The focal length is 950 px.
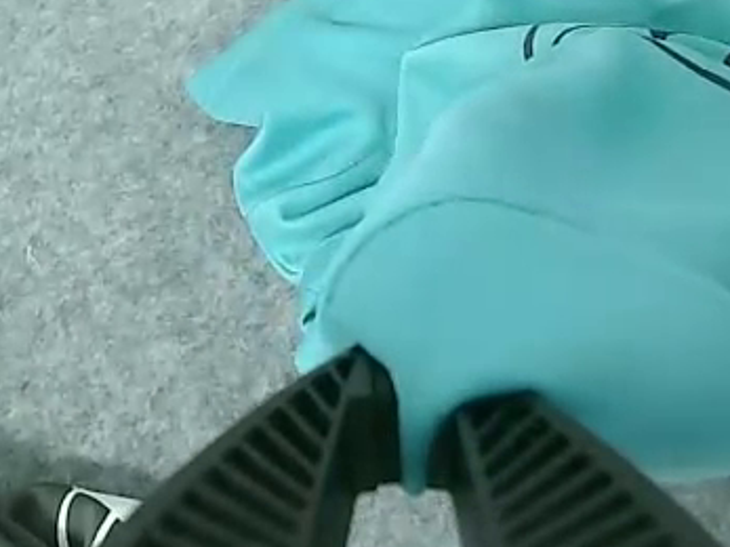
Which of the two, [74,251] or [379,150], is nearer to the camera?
[379,150]

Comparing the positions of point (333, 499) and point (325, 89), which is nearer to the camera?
point (333, 499)

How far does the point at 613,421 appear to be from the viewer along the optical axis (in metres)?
0.13

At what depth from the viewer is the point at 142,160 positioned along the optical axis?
386mm

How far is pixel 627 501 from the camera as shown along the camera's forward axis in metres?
0.10

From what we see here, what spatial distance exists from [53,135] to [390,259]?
0.30m

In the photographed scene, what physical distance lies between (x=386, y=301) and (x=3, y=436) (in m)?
0.29

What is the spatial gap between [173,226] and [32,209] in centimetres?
6.5

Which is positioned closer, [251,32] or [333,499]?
[333,499]

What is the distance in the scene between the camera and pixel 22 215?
15.78 inches

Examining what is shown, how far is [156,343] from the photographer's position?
1.214 feet

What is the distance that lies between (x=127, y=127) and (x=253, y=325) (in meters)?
0.10

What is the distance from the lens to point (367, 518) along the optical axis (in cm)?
33.4

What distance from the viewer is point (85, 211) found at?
1.283ft

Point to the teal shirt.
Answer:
[636,186]

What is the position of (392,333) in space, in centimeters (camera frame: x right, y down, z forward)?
(0.4, 0.8, 13.2)

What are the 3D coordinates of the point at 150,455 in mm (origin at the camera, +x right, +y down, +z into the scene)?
(-78, 66, 364)

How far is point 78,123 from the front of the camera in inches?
15.71
